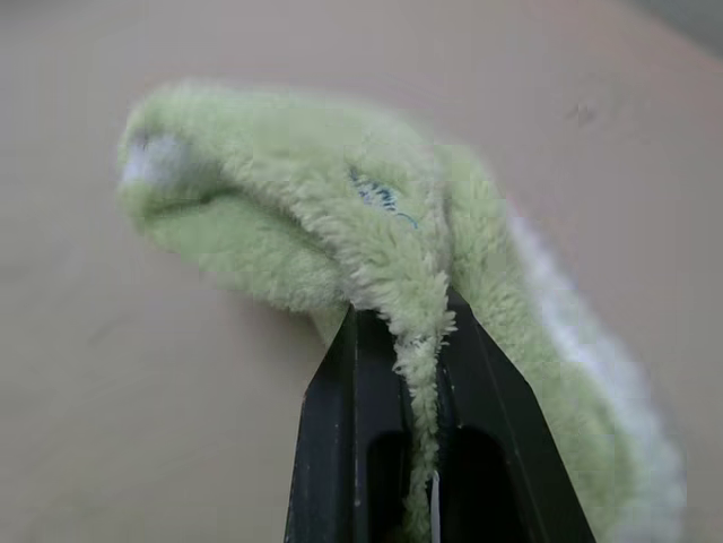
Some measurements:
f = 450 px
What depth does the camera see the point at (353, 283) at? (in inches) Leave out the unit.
2.8

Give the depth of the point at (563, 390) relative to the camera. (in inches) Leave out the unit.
3.8

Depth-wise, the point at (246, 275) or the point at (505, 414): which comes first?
point at (505, 414)

